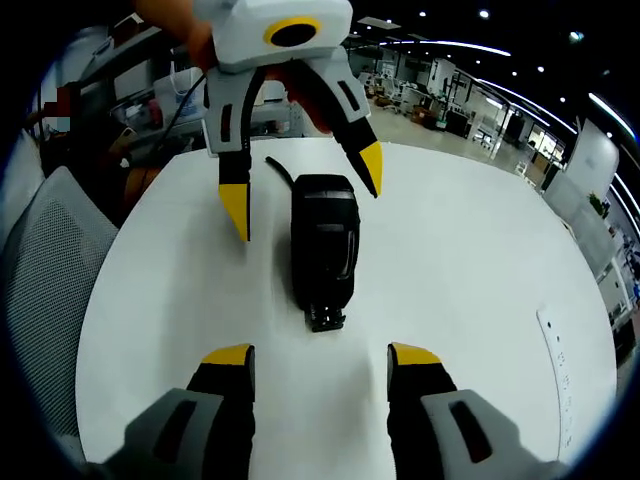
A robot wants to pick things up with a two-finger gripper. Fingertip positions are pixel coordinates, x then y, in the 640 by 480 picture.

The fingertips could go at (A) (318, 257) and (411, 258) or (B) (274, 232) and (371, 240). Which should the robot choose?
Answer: B

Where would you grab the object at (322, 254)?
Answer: [[276, 243], [369, 241]]

